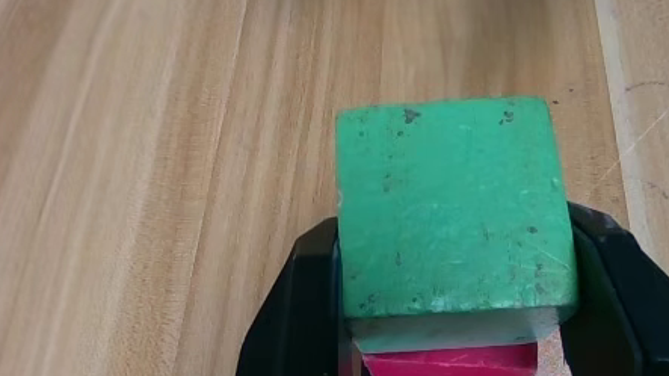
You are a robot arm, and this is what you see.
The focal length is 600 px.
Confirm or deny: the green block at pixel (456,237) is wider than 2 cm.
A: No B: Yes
B
